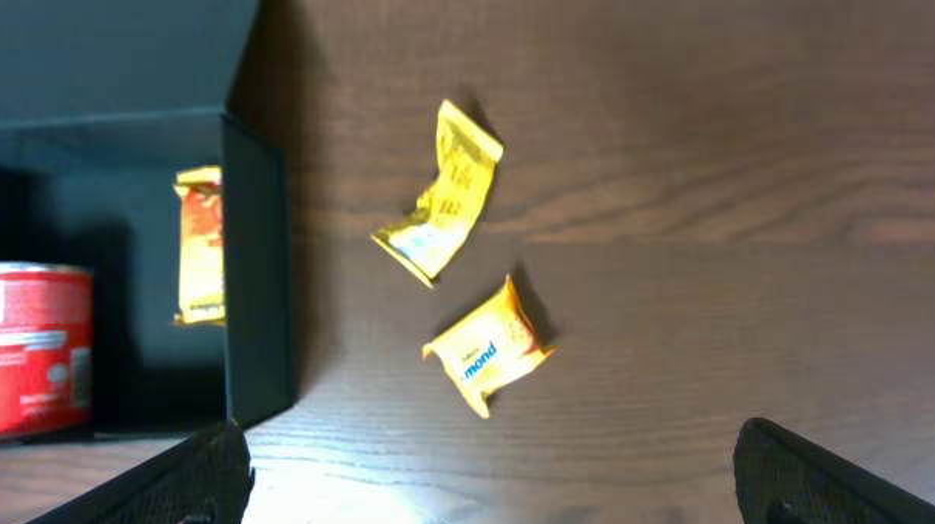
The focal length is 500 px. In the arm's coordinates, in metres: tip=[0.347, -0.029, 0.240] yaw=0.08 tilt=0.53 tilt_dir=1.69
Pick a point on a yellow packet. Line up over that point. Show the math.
Yellow packet: at (421, 239)
Where the gripper would land: (493, 365)
Error right in the image ~ -0.045 m
Error up in the image ~ 0.079 m
Image right, in the arm's axes = (cos(yaw), sin(yaw)) = (cos(0.08), sin(0.08)) = (0.997, 0.080)
Image up, in the arm's axes = (-sin(yaw), cos(yaw)) = (-0.080, 0.997)
Move = error right * image right + error up * image up = -0.045 * (0.997, 0.080) + 0.079 * (-0.080, 0.997) = (-0.051, 0.075) m
Goal = tip + move = (0.347, -0.029) + (-0.051, 0.075) = (0.296, 0.046) m
Length of the move = sqrt((-0.051)**2 + 0.075**2) = 0.091 m
Lined up to begin with (within 0.02 m)? 0.091 >= 0.02, so no
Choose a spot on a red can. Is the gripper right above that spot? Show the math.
Red can: at (42, 292)
Where the gripper would land: (493, 365)
Error right in the image ~ -0.271 m
Error up in the image ~ 0.043 m
Image right, in the arm's axes = (cos(yaw), sin(yaw)) = (cos(0.08), sin(0.08)) = (0.997, 0.080)
Image up, in the arm's axes = (-sin(yaw), cos(yaw)) = (-0.080, 0.997)
Move = error right * image right + error up * image up = -0.271 * (0.997, 0.080) + 0.043 * (-0.080, 0.997) = (-0.274, 0.021) m
Goal = tip + move = (0.347, -0.029) + (-0.274, 0.021) = (0.073, -0.008) m
Length of the move = sqrt((-0.274)**2 + 0.021**2) = 0.275 m
Lined up (within 0.02 m)? 0.275 >= 0.02, so no
